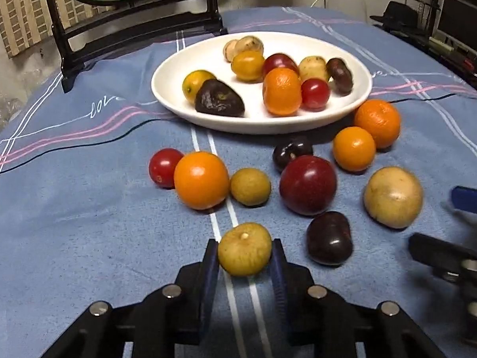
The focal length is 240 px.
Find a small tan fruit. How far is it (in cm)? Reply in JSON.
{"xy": [245, 249], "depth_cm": 10.7}
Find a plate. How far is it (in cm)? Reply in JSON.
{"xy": [172, 91], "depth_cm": 25.9}
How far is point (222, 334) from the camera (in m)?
0.12
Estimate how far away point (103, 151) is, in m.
0.22
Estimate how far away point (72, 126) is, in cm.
25.8
